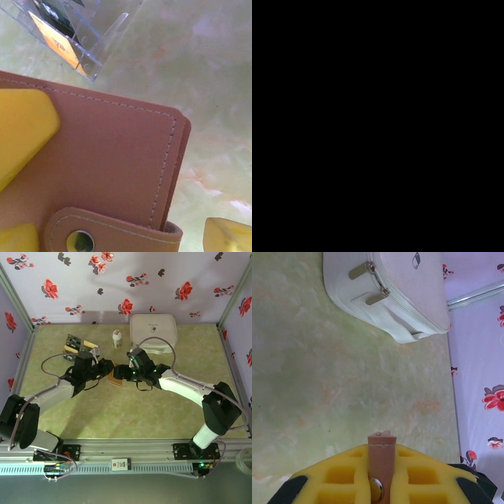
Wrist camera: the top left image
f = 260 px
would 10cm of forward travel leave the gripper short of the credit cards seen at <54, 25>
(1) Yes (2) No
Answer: 1
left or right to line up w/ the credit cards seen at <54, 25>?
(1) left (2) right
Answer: 1
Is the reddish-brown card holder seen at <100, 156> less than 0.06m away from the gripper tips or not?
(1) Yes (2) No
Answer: 1
